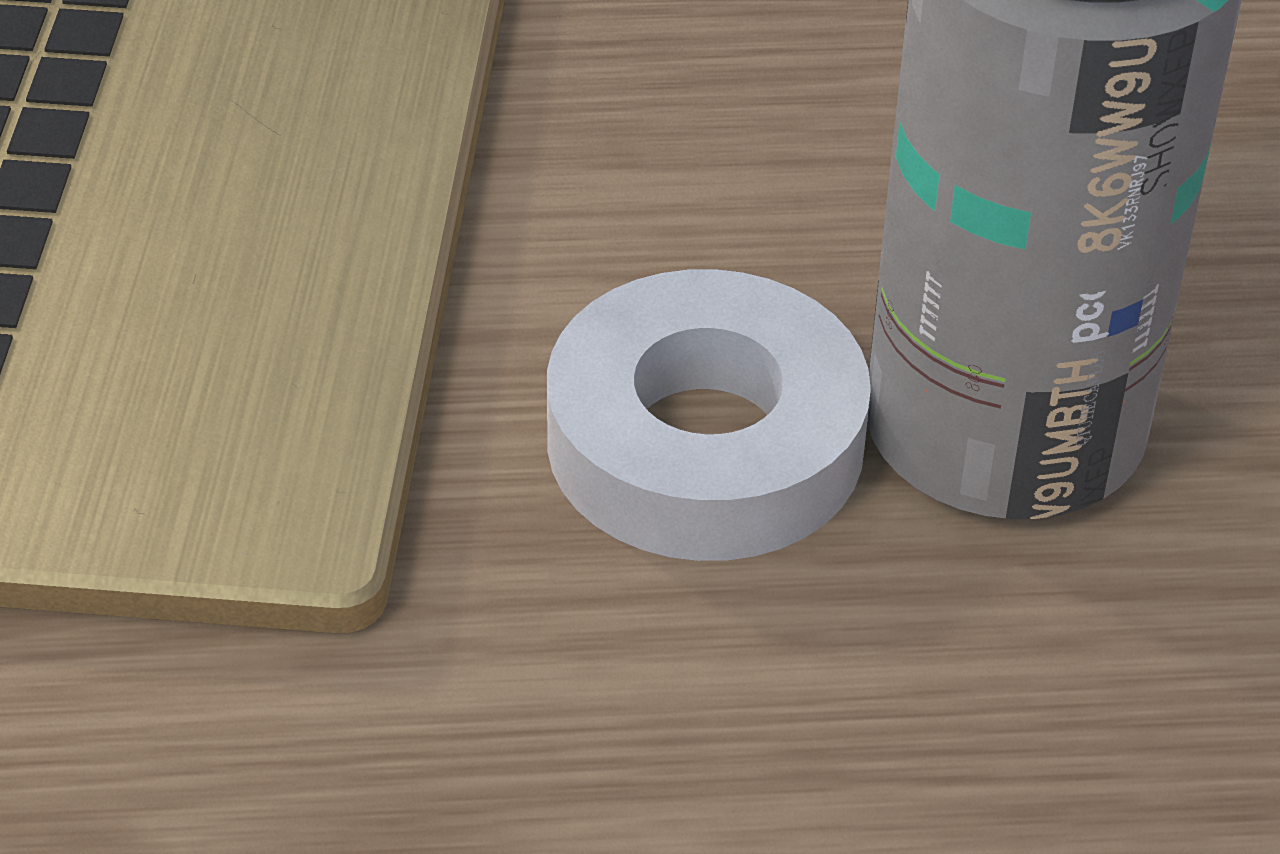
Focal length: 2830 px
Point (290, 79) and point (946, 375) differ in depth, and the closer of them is point (946, 375).
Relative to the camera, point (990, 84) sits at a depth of 51.9cm.
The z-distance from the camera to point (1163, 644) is 58.2cm.
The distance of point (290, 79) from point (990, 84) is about 22.3cm.
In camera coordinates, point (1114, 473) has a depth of 59.8cm.
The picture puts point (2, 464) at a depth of 59.5cm.
